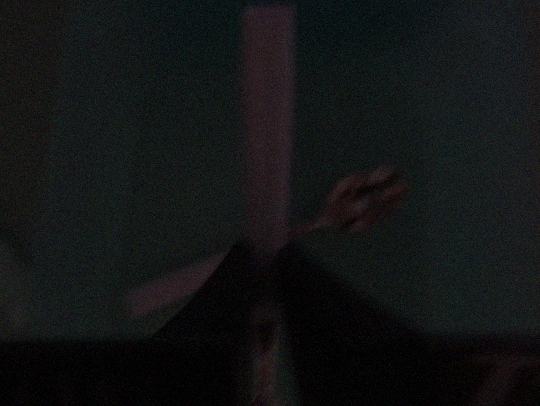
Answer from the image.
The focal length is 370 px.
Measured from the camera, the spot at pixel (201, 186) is 20.8 centimetres away.
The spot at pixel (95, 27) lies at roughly 22.5 centimetres from the camera.
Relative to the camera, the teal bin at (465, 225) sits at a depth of 20.5 centimetres.
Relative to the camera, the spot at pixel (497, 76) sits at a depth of 21.9 centimetres.
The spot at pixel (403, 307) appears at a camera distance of 19.8 centimetres.
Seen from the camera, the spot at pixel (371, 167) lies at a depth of 21.0 centimetres.
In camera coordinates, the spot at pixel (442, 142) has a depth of 21.3 centimetres.
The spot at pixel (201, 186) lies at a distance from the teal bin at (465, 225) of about 14.6 centimetres.
